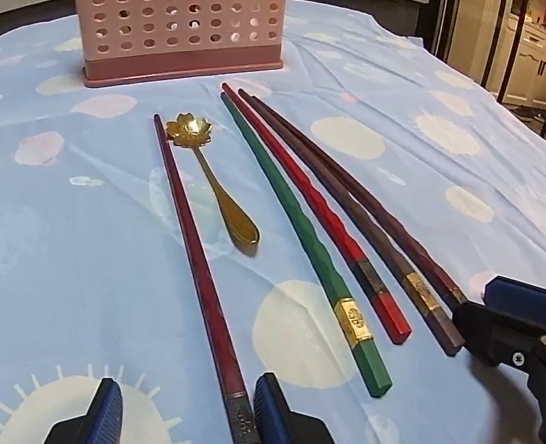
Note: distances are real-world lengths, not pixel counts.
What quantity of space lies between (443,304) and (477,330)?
0.025 m

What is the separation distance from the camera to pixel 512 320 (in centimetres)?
12.6

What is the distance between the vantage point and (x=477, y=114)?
37.1 centimetres

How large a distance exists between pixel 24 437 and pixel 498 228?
10.32 inches

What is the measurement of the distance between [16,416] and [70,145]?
0.174m

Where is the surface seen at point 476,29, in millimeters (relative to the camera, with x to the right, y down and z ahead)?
(1152, -1064, 1759)

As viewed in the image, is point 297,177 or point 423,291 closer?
point 423,291

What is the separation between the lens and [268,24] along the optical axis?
0.334 meters

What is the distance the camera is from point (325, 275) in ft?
0.535

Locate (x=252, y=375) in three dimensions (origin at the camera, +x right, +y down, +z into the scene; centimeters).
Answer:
(-0.6, 5.1, 12.6)

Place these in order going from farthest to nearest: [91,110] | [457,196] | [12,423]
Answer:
[91,110]
[457,196]
[12,423]

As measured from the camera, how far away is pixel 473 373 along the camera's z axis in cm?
13.9

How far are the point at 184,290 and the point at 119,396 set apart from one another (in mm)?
53

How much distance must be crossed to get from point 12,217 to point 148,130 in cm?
10.5

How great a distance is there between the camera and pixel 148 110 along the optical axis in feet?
0.859

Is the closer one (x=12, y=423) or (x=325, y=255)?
(x=12, y=423)

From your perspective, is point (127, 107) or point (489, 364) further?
point (127, 107)

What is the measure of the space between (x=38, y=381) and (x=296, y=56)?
0.384 m

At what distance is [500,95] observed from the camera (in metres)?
0.952

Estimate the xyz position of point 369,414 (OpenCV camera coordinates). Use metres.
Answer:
(0.036, 0.063, 0.121)

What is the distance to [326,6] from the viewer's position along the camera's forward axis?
652 millimetres

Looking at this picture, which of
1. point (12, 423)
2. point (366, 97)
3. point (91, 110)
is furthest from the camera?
point (366, 97)

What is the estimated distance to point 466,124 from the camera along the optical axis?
340 millimetres
